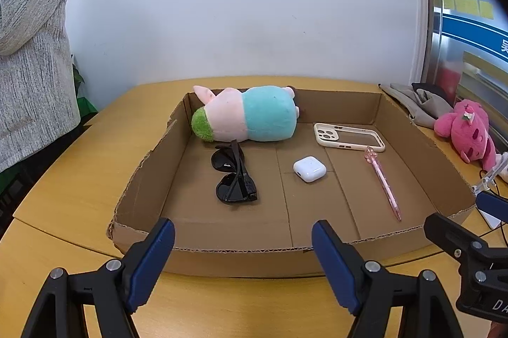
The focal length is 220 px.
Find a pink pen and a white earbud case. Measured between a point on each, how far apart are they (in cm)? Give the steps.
Pink pen: pixel (384, 182), depth ≈ 28.8 cm
White earbud case: pixel (309, 169), depth ≈ 30.8 cm
Offset across the image ≈ 12.7 cm
Depth offset = 30.8 - 28.8 = 2.0 cm
Distance = √(offset across the image² + depth offset²) = √(12.7² + 2.0²) = 12.9 cm
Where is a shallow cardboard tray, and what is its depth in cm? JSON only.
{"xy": [315, 110], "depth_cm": 43.6}
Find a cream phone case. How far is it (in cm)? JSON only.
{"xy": [349, 137], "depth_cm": 39.7}
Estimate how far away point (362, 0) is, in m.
0.57
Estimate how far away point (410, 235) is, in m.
0.15
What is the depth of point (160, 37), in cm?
73.1
